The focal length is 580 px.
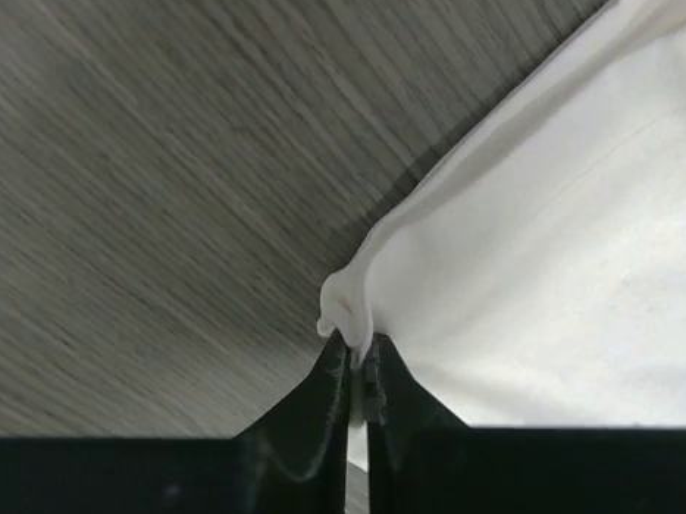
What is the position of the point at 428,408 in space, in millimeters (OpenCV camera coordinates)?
(14, 25, 93)

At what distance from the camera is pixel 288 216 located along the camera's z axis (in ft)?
0.452

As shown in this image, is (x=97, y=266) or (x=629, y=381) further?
(x=629, y=381)

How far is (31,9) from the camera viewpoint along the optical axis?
11.5 centimetres

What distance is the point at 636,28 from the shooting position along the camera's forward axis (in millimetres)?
134

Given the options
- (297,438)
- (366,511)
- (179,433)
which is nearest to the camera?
(297,438)

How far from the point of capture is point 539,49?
0.438ft

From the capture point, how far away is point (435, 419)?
8.9 centimetres

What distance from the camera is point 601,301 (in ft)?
0.523

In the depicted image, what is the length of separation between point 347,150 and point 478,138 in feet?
0.103

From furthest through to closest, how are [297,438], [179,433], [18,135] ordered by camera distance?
[179,433] > [18,135] > [297,438]

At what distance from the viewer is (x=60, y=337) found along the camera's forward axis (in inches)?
5.48

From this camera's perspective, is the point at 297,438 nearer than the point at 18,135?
Yes

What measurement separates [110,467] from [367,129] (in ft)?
0.362

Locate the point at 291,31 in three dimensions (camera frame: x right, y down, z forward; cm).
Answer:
(-1.1, -4.7, 12.4)

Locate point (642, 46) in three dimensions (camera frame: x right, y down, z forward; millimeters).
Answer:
(71, -50, 134)

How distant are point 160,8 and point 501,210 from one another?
8.9 centimetres

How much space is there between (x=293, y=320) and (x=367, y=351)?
0.025m

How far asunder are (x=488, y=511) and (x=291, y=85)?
11.1cm

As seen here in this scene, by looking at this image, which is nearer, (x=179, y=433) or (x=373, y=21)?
(x=373, y=21)

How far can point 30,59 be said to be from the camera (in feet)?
0.386

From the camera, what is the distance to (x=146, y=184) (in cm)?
13.0
